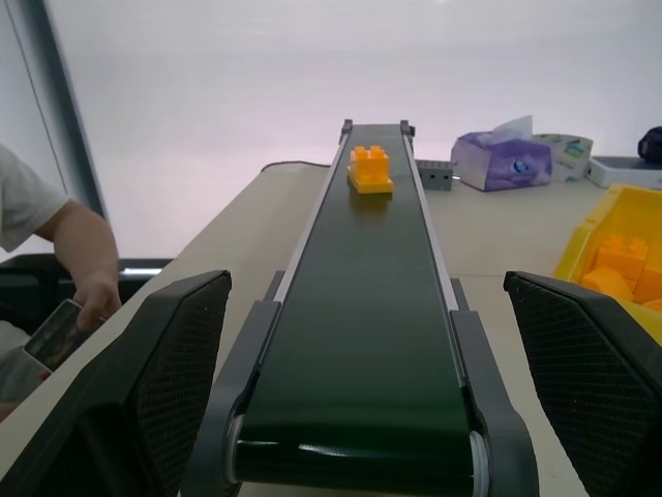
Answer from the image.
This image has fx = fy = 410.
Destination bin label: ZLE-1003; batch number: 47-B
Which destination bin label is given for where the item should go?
ZLE-1003
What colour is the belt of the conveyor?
The conveyor belt is dark green.
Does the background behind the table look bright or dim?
Bright
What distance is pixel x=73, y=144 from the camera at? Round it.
41 in
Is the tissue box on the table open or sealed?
Open, with a tissue sticking out
